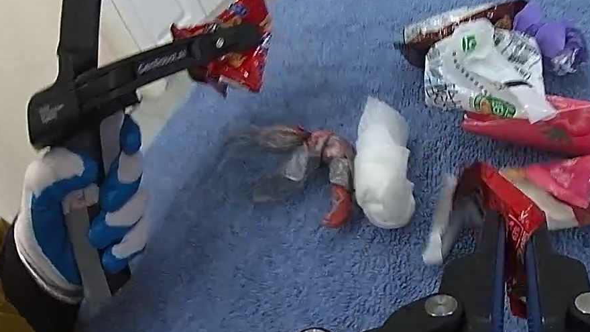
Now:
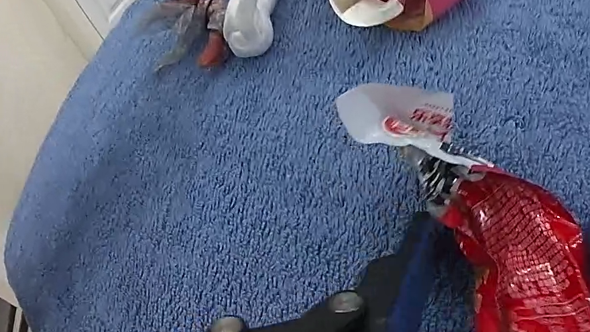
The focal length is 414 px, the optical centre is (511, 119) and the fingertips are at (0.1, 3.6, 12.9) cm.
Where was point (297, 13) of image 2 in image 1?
[432, 173]
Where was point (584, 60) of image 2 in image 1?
out of view
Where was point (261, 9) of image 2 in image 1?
[400, 177]
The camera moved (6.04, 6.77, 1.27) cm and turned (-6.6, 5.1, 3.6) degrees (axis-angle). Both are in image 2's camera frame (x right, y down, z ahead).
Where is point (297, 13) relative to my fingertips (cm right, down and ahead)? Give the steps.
Match in image 1: (432, 173)
Lens distortion: too large to triangulate
Estimated depth ≈ 20.9 cm
Right of the camera ≈ -12.3 cm
Down from the camera ≈ -6.1 cm
Offset = (right, down, depth) - fingertips = (-12.3, -6.1, 20.9) - (0.1, 3.6, 12.9) = (-12.4, -9.7, 8.0) cm
Between the fingers? no
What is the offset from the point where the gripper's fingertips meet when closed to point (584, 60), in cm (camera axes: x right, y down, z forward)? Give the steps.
Match in image 1: out of view, so can't triangulate
Estimated depth ≈ 16.0 cm
Right of the camera = (x - centre x) × depth / focal length = (584 - 511) × 16.0 / 414 = 2.8 cm
Down from the camera = (y - centre y) × depth / focal length = (60 - 119) × 16.0 / 414 = -2.3 cm
Offset = (right, down, depth) - fingertips = (2.8, -2.3, 16.0) - (0.1, 3.6, 12.9) = (2.7, -5.9, 3.1) cm
Between the fingers? no
